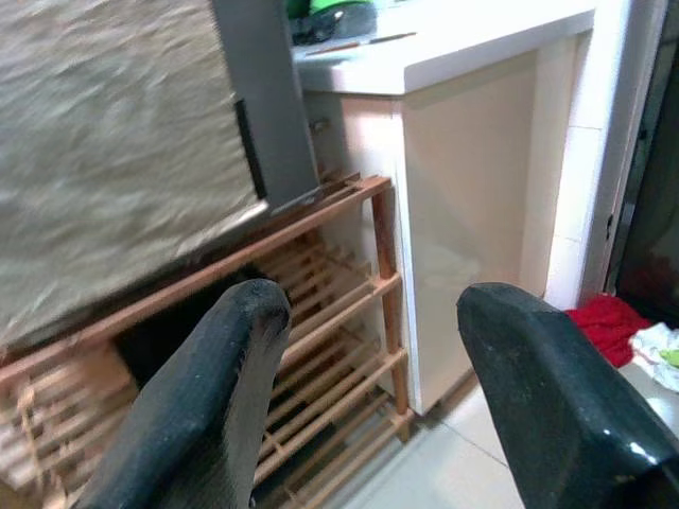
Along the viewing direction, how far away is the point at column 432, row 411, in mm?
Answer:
991 millimeters.
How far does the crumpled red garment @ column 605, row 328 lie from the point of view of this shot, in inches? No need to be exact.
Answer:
39 inches.
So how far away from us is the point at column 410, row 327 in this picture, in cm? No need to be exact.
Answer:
77 centimeters.
